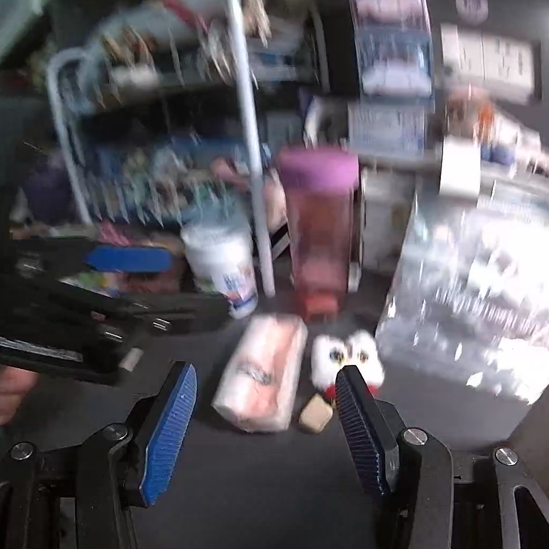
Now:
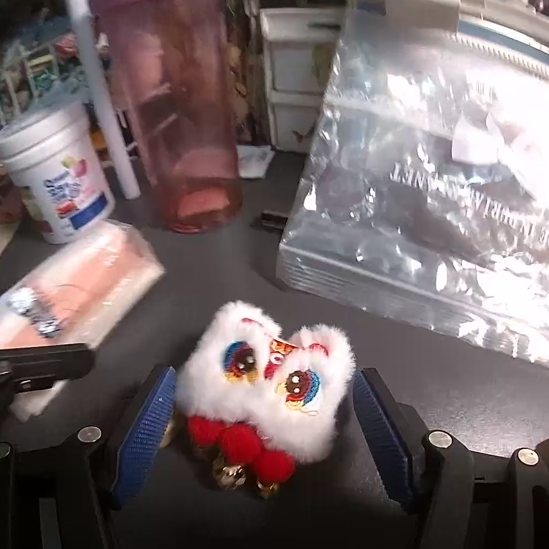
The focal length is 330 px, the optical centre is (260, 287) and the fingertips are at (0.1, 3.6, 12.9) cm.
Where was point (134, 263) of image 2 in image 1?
[296, 340]
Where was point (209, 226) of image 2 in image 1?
[327, 318]
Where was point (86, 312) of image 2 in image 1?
[280, 371]
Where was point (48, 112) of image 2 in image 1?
[228, 229]
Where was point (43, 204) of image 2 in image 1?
[221, 291]
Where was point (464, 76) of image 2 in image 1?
[481, 230]
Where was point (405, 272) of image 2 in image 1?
[438, 350]
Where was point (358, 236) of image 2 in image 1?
[415, 330]
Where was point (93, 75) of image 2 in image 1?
[260, 211]
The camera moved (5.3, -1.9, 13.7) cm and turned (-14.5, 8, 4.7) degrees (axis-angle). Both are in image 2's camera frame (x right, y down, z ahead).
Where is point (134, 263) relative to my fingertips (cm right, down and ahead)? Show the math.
Match in image 1: (296, 340)
Lens distortion: small
Corrected for the turn = (296, 340) rotated by (14.5, -8, -4.7) degrees = (250, 255)
Disparity in x = 250 - 134 = 116 px
Pixels from centre = 250 - 260 = -10 px
Depth = (focal length * move right - pixels from centre * move ahead) / disparity = (330 * 5.3 - (-10) * 13.7) / 116 = (1749 - (-137)) / 116 = 1886 / 116 = 16.3 cm
Right of the camera ~ -6.6 cm
Down from the camera ~ -1.3 cm
From the fingertips = (right, down, depth) - fingertips = (-6.6, -1.3, 16.3) - (0.1, 3.6, 12.9) = (-6.7, -4.9, 3.4) cm
Would closing now pinch that exact spot? no
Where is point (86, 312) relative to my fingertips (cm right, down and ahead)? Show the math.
Match in image 1: (280, 371)
Lens distortion: too large to triangulate
Depth by eye ~ 14.7 cm
Right of the camera ~ -8.6 cm
Down from the camera ~ 1.2 cm
From the fingertips = (right, down, depth) - fingertips = (-8.6, 1.2, 14.7) - (0.1, 3.6, 12.9) = (-8.7, -2.4, 1.8) cm
Would closing now pinch that exact spot? no
